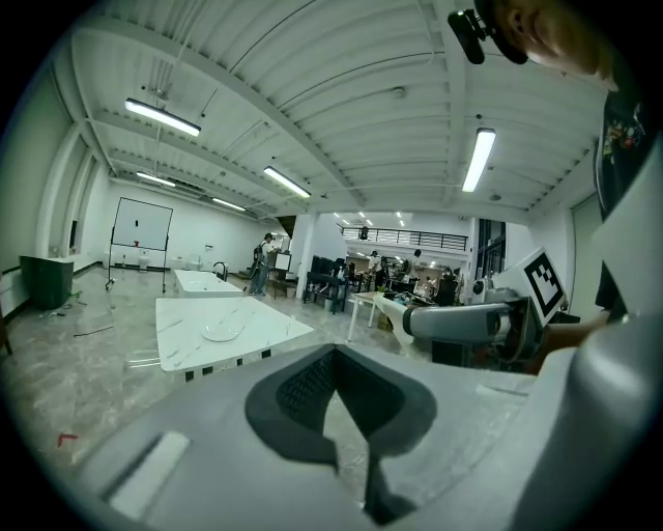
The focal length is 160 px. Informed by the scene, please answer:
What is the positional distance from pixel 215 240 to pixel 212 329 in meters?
5.57

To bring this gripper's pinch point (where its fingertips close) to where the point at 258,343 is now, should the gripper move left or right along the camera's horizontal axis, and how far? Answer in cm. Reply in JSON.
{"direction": "left", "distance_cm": 31.7}

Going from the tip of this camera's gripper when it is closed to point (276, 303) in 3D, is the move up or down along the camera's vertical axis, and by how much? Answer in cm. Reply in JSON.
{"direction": "down", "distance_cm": 88.2}

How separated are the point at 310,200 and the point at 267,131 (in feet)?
8.74

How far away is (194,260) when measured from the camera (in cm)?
428.6

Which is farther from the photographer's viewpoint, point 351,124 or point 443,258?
point 443,258

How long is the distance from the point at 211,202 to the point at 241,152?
10.148 feet

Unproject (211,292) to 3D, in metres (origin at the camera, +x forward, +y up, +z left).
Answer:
(1.633, -0.346, 1.483)

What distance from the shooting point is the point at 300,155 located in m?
2.38

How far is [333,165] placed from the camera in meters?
2.51

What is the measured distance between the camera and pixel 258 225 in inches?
217.61

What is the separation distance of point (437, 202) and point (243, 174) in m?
4.35

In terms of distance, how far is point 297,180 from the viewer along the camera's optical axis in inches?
132.44

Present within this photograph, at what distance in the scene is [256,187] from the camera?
3.96 metres

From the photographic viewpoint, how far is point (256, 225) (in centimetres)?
548.8

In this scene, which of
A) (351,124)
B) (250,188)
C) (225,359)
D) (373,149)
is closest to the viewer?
(225,359)

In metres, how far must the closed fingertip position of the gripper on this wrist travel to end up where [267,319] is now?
0.87

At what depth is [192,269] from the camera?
4269 millimetres

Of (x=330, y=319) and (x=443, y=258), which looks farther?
(x=443, y=258)

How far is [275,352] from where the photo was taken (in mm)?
1603

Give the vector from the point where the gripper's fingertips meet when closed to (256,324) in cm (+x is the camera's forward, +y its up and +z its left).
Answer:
(64.6, -26.2, 41.2)

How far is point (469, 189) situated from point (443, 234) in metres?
5.50

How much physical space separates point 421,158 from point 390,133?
661mm

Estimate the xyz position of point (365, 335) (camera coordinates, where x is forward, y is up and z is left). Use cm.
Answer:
(258.9, -124.7, -57.9)

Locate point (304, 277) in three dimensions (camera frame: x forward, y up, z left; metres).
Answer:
(4.475, -0.363, 0.820)

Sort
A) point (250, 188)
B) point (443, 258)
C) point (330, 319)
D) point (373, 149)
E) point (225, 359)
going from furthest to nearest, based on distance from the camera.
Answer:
point (443, 258)
point (250, 188)
point (330, 319)
point (373, 149)
point (225, 359)

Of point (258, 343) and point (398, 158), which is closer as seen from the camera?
point (258, 343)
